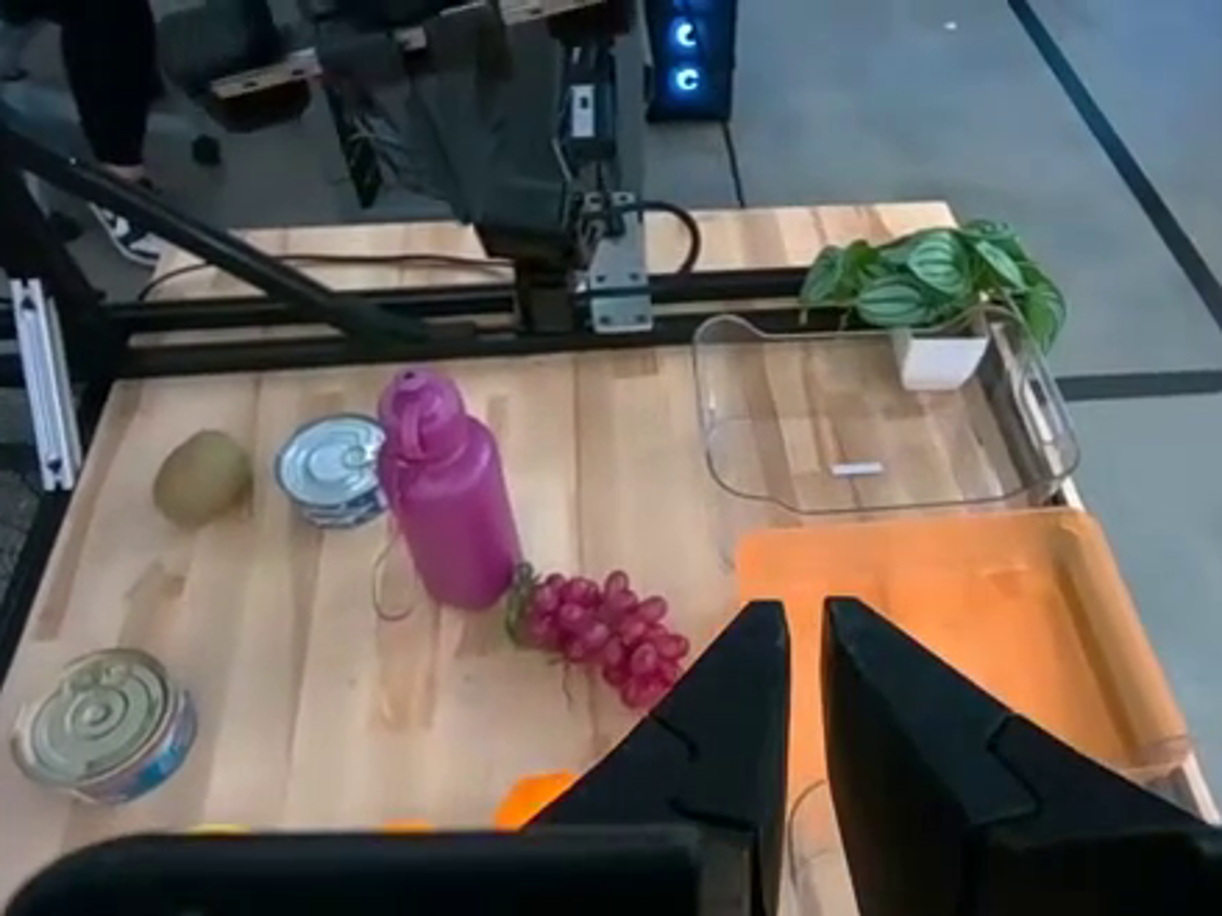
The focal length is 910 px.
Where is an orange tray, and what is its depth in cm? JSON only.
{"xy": [997, 583], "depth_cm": 66.4}
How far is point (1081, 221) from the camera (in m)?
2.30
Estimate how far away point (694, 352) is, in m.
0.79
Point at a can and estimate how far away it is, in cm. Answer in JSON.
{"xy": [107, 733], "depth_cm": 52.6}
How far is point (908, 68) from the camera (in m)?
2.72
